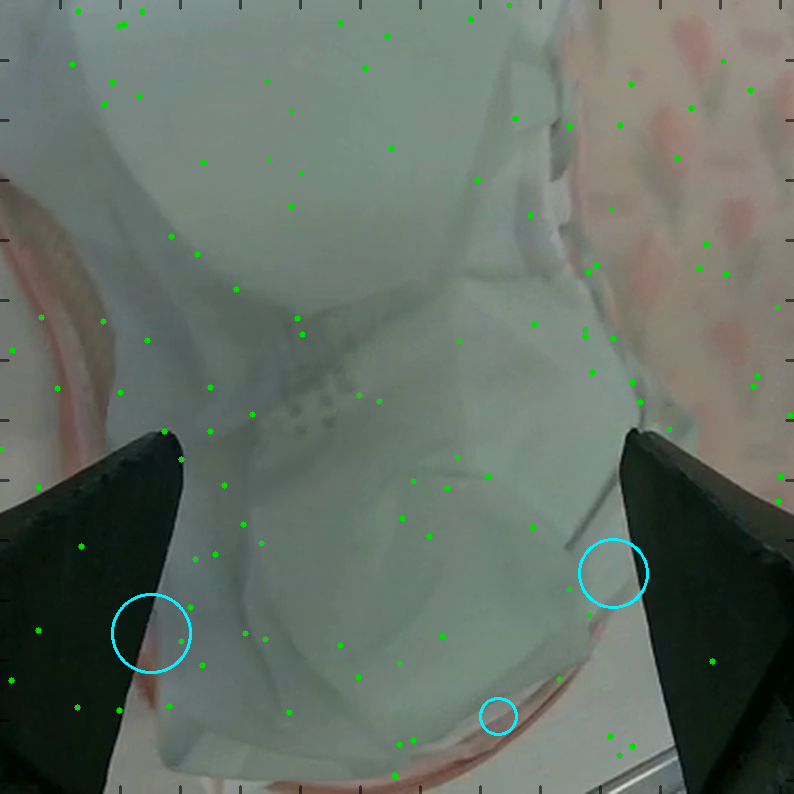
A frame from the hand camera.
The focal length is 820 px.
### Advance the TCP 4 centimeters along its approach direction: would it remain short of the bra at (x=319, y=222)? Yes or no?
yes

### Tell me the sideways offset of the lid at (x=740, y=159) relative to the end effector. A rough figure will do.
12 centimeters right

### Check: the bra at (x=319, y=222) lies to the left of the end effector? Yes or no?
yes

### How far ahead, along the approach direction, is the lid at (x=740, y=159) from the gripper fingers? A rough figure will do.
~18 centimeters

